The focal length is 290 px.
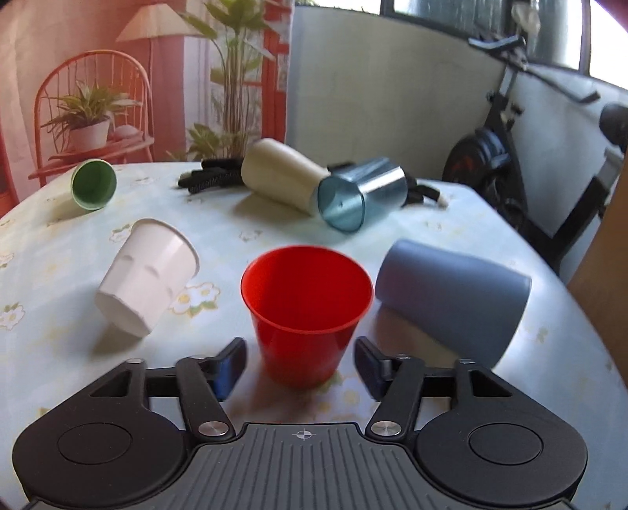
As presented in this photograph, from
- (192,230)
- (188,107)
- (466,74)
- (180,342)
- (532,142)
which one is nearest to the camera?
(180,342)

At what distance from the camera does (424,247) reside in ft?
0.646

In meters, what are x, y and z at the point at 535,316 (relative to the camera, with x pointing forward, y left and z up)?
(0.225, -0.236, -0.042)

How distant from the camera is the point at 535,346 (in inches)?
7.70

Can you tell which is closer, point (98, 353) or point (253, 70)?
point (98, 353)

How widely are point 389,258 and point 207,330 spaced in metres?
0.138

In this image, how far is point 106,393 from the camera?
67 mm

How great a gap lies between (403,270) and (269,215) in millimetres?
188

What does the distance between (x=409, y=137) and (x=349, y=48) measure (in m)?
0.521

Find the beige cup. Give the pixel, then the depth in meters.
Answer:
(282,177), 0.324 meters

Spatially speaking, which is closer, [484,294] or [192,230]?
[484,294]

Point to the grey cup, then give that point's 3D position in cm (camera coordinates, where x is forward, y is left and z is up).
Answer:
[455, 297], at (16.8, -9.7, -1.5)

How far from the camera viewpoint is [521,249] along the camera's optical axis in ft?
1.089

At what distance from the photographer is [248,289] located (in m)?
0.144

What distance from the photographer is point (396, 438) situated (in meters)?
0.054

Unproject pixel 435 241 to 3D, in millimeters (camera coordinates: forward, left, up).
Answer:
(315, -154, 39)

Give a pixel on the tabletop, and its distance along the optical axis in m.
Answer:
[451, 219], 0.366 m

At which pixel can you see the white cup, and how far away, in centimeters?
(147,274), 17.0 centimeters

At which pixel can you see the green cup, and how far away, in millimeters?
(94,184), 329 millimeters

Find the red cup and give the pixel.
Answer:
(305,329)

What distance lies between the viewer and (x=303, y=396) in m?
0.164

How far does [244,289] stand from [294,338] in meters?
0.036

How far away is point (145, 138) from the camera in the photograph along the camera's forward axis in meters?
0.790
